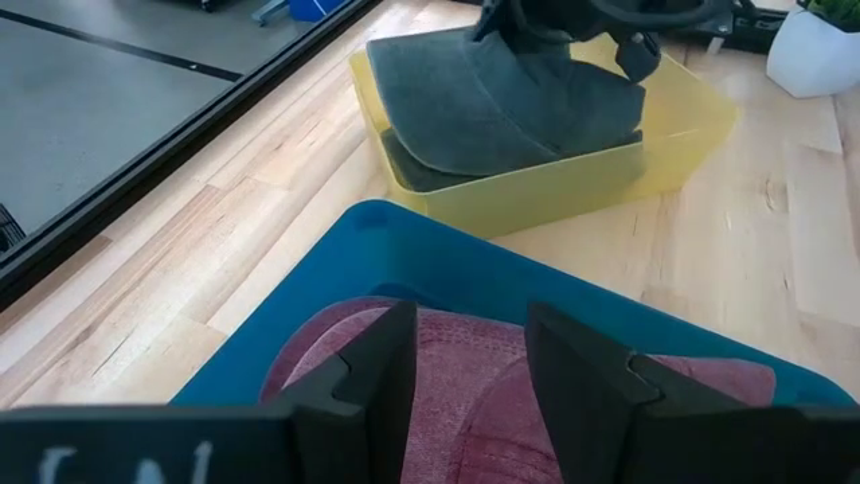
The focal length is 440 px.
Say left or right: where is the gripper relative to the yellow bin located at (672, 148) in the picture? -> Left
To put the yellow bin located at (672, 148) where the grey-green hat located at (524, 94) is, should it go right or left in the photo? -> Left
